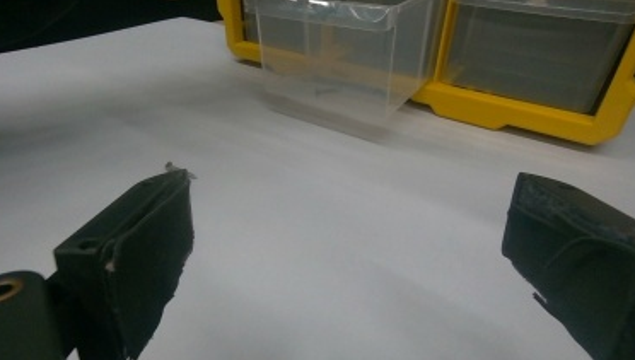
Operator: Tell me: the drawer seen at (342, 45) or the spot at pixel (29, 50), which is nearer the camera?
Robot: drawer seen at (342, 45)
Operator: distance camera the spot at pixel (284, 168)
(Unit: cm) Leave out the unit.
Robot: 26.3
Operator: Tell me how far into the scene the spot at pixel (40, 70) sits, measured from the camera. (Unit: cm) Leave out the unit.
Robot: 42.5
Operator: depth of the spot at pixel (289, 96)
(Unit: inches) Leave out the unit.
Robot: 12.2
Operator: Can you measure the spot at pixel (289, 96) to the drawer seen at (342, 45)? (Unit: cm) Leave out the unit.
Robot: 7.4
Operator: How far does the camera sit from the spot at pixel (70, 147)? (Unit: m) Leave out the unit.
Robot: 0.287
